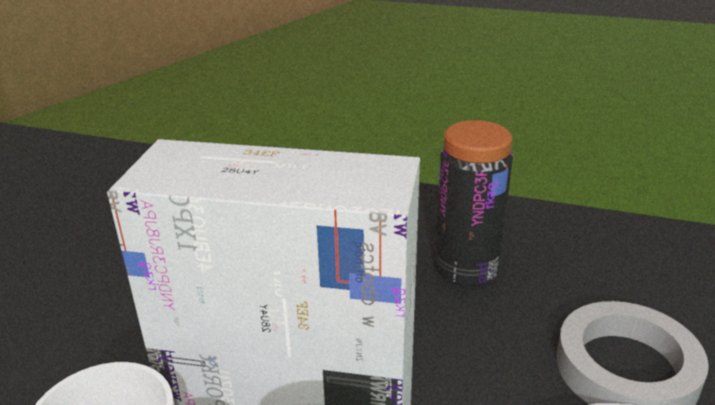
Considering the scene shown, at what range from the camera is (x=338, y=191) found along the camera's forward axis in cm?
36.7

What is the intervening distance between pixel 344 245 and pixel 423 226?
37.0 centimetres

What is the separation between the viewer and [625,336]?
0.572 m

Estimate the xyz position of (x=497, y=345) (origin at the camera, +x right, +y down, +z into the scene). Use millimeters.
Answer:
(119, 121, 566)

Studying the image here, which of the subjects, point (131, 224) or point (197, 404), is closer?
point (131, 224)

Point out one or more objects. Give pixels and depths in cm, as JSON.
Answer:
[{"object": "jar", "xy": [472, 201], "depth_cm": 58.0}]

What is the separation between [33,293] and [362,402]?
0.380 m

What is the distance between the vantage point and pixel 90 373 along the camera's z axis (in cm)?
41.8

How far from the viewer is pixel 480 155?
1.833 feet

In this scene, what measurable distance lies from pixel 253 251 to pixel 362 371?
0.104m

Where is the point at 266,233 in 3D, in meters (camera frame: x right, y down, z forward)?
(-0.050, 0.017, 0.367)

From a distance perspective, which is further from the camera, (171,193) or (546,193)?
(546,193)

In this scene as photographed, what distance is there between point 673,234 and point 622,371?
0.226 m

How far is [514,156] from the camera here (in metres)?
2.836

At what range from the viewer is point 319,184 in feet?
1.225

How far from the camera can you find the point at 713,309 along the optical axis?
0.601 meters

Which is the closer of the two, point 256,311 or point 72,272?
point 256,311

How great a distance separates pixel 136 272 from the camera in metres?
0.400
